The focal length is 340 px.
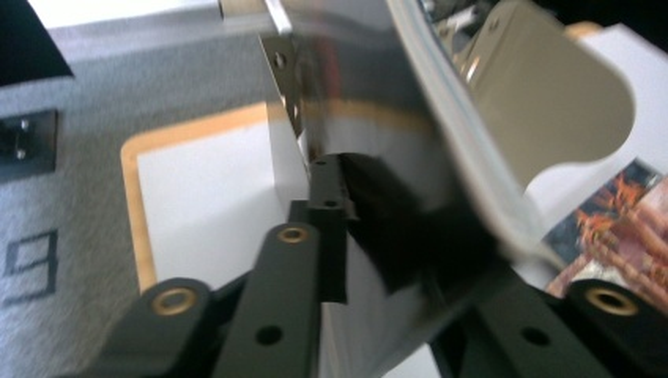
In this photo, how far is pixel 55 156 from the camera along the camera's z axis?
1140mm

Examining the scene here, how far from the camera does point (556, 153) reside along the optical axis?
28.1cm

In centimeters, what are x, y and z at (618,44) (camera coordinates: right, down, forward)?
(46.4, -23.4, 55.2)

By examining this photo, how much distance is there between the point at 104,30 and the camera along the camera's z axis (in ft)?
4.77

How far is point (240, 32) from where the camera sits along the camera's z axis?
159.7 centimetres

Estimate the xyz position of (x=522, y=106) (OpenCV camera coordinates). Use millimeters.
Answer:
(166, -73, 299)

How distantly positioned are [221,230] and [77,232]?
935 millimetres

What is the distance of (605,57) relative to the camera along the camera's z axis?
1.740ft

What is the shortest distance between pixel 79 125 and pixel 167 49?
50.5cm

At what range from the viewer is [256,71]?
4.760 ft

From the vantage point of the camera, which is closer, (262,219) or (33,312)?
(262,219)

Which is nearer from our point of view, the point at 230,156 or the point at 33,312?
the point at 230,156

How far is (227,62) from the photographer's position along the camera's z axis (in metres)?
1.47

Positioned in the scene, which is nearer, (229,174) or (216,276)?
(216,276)

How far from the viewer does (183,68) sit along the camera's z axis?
4.689ft

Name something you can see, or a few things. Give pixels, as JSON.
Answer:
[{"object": "magazine", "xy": [410, 158]}]

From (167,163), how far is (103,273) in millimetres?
774

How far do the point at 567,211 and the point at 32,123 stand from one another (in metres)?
1.57
